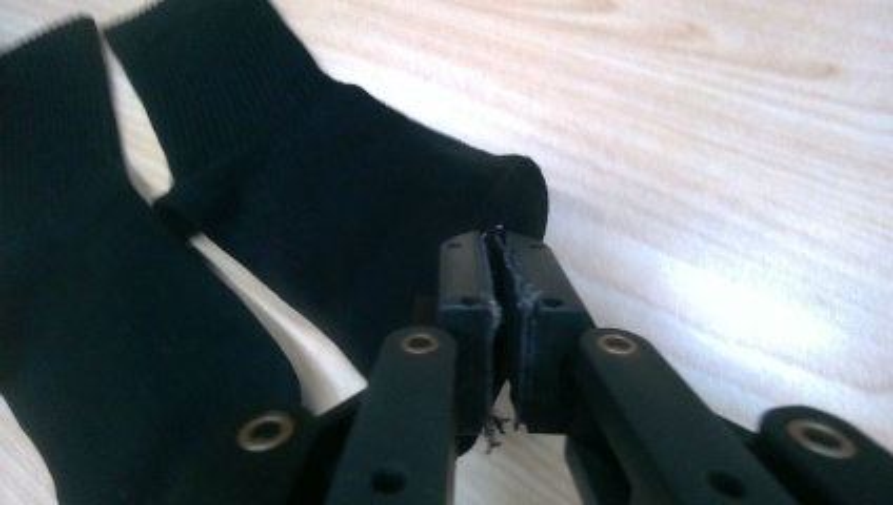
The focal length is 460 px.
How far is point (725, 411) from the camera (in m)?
0.133
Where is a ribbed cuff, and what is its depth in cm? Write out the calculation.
Location: (224, 74)
Endpoints: (144, 104), (289, 32)
Apparent size = sqrt((289 - 144)^2 + (104 - 32)^2) = 162 px
Real size ≈ 7.1 cm
Depth = focal length * real size / apparent size = 460 * 7.1 / 162 = 20.2 cm
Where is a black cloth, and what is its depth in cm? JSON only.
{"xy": [144, 365], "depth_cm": 15.3}
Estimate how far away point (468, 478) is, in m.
0.135
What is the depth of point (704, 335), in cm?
14.1
